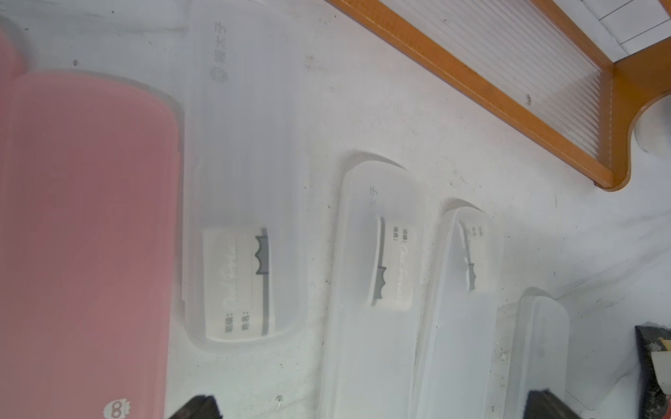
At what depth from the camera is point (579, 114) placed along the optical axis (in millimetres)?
421

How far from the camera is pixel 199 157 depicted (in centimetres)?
21.5

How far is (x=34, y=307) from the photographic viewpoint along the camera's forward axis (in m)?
0.166

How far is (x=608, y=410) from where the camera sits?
403mm

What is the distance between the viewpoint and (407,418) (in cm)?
26.2

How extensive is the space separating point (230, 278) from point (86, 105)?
0.383ft

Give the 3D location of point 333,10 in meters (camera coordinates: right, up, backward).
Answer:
(0.000, 0.154, -0.276)

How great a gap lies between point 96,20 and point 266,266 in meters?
0.167

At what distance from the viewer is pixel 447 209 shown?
1.017 feet

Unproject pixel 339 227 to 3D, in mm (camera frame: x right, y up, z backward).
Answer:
(4, -14, -254)

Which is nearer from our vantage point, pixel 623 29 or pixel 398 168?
pixel 398 168

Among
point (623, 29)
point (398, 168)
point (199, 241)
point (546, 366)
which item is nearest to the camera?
point (199, 241)

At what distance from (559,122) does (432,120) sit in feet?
0.679

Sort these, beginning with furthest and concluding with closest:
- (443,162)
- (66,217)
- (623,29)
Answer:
1. (623,29)
2. (443,162)
3. (66,217)

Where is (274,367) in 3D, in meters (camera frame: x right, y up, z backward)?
(-0.040, -0.101, -0.221)

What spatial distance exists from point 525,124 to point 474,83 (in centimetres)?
8.1

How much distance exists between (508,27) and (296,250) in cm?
35.3

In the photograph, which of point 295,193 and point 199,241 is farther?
point 295,193

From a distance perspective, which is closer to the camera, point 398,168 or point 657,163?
point 398,168

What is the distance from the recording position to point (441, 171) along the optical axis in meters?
0.312

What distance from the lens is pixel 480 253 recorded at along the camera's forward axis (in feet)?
1.057

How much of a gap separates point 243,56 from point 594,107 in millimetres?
484

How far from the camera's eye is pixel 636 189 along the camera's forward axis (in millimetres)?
513
